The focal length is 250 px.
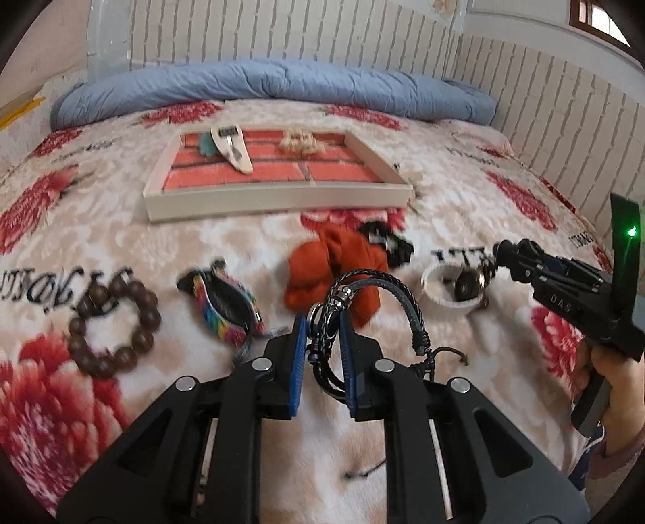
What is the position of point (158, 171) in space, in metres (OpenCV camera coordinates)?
(-0.207, -0.108, 0.251)

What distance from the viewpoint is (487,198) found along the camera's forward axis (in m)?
0.436

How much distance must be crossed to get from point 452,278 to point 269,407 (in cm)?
23.8

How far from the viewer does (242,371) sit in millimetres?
71

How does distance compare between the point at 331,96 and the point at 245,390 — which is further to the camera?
the point at 331,96

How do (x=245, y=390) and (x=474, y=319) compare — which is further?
(x=474, y=319)

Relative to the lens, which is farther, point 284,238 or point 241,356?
point 284,238

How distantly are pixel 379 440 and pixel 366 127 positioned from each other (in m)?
0.664

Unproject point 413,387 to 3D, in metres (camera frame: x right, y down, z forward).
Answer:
(0.027, 0.039, 0.063)

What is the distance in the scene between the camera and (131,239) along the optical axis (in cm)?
20.8

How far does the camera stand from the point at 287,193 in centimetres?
26.0

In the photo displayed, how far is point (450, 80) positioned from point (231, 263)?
4.768ft

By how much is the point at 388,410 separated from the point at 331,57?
141.6cm

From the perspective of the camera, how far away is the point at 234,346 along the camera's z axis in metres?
0.160

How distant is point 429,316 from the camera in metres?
0.200

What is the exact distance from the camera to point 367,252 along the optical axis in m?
0.173

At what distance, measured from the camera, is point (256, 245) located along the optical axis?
23.7 centimetres
